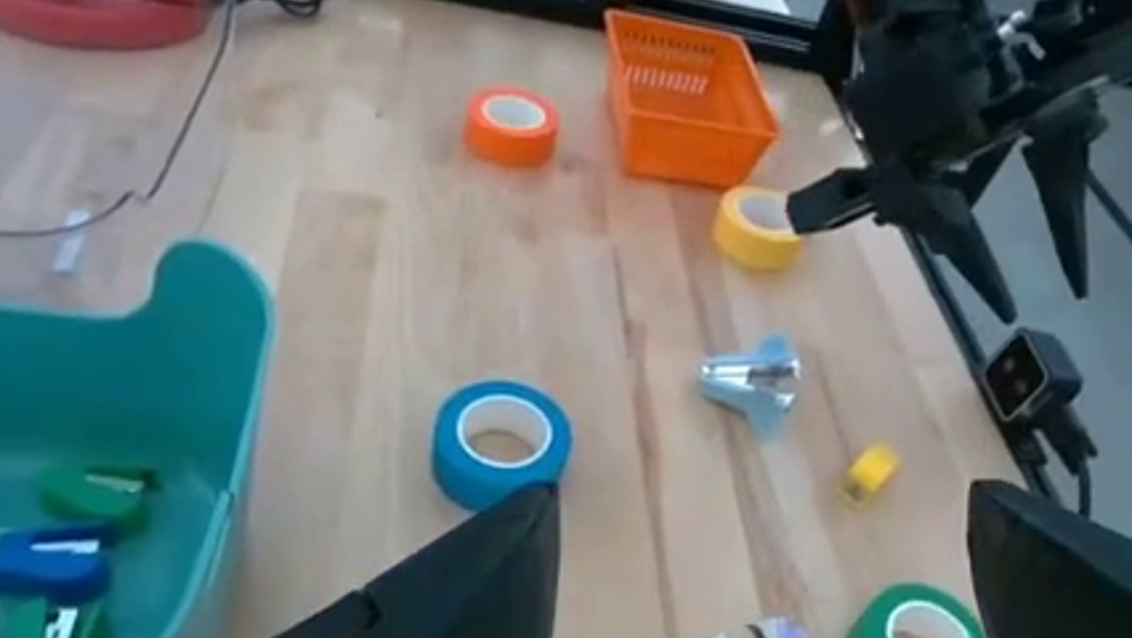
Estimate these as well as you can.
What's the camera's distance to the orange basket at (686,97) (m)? 0.693 meters
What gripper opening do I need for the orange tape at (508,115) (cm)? 5.7 centimeters
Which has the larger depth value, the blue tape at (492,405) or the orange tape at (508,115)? the orange tape
